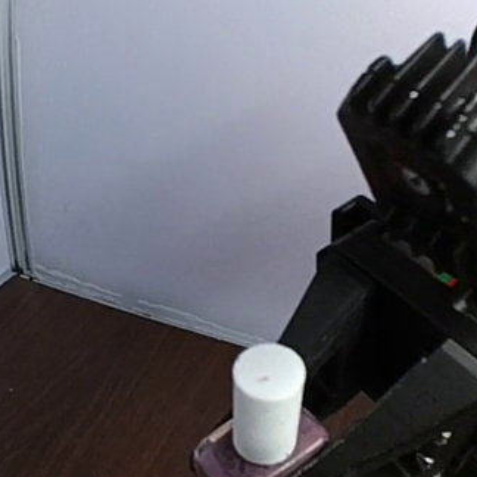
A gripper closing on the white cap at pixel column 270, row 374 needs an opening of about 0.6 inches.
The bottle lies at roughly 4.3 inches from the camera.
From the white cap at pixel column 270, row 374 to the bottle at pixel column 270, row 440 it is 0.7 inches.
